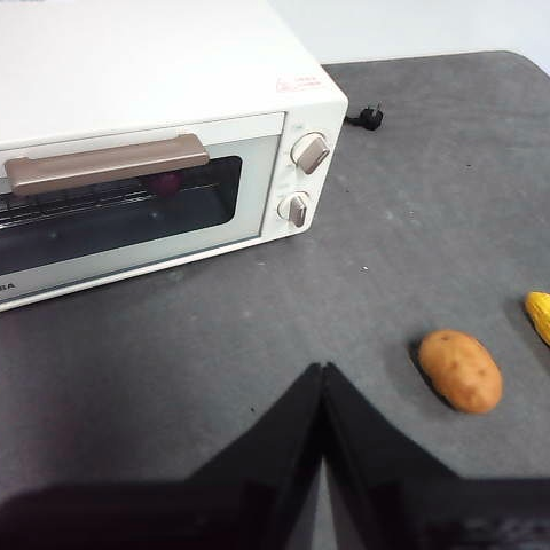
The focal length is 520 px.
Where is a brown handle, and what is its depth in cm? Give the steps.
Pixel: (31, 177)
Opposite edges: (9, 179), (202, 146)
Size in pixels = √((202 - 9)² + (179 - 146)²) = 196 px
Physical size ≈ 13.2 cm
Distance = focal length × physical size / size in pixels = 520 × 13.2 / 196 = 35.0 cm
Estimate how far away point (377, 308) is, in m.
0.589
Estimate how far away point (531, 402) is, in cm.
55.7
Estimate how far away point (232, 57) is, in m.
0.461
